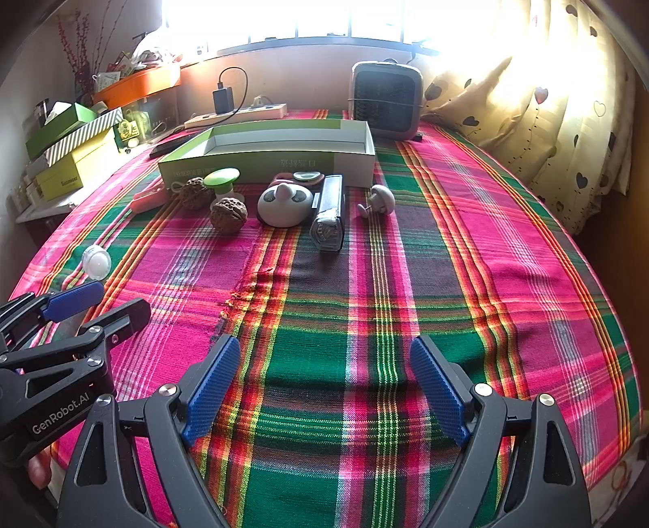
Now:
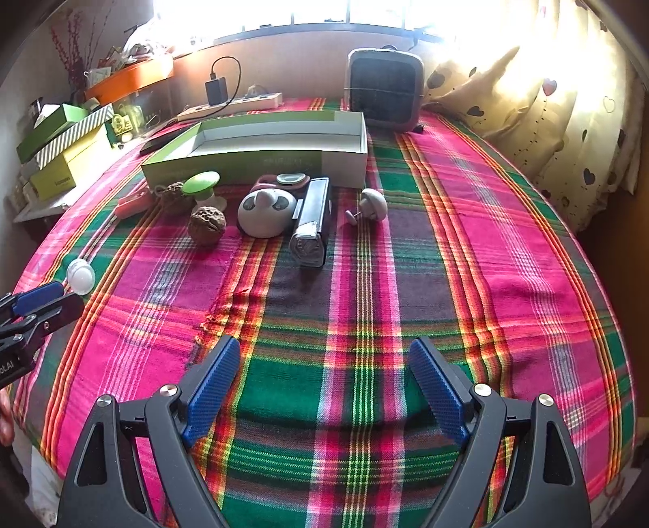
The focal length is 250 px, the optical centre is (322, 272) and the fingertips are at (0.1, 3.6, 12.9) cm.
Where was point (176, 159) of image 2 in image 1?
[194, 157]
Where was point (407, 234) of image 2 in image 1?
[413, 225]
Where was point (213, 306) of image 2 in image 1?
[237, 284]
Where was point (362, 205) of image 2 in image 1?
[372, 199]
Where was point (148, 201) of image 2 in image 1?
[165, 197]
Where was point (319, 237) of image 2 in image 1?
[338, 222]
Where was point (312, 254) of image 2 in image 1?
[330, 239]
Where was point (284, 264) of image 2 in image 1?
[304, 249]
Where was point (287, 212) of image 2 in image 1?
[305, 204]
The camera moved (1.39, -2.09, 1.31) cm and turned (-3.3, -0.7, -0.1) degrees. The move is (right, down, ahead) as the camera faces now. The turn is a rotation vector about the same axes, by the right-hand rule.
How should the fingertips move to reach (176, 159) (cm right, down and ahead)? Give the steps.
Same point in image 1: (194, 157)
Lens distortion: too large to triangulate
Estimated depth ≈ 19.8 cm
Right of the camera ≈ -14.4 cm
Down from the camera ≈ -11.1 cm
Offset = (right, down, depth) − fingertips = (-14.4, -11.1, 19.8) − (0.1, 3.6, 12.9) = (-14.5, -14.7, 6.9) cm
If I closed now, would that point be between the fingertips? no
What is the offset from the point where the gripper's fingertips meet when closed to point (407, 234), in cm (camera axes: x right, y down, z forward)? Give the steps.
Same point in image 1: (413, 225)
Lens distortion: small
With the camera's turn undone = (413, 225) rotated by (3.3, 0.7, 0.1) degrees = (418, 210)
Parallax in y = 210 − 234 = -24 px
Pixels from centre = 210 − 272 = -62 px
Depth = (focal length × move down − pixels from centre × move ahead) ÷ parallax = (250 × (-2.09) − (-62) × 1.31) ÷ (-24) = (-522.5 − (-81.22)) ÷ (-24) = -441.28 ÷ (-24) = 18.4 cm
Right of the camera ≈ 6.6 cm
Down from the camera ≈ -3.0 cm
Offset = (right, down, depth) − fingertips = (6.6, -3.0, 18.4) − (0.1, 3.6, 12.9) = (6.5, -6.6, 5.5) cm
If I closed now, would that point be between the fingertips? no
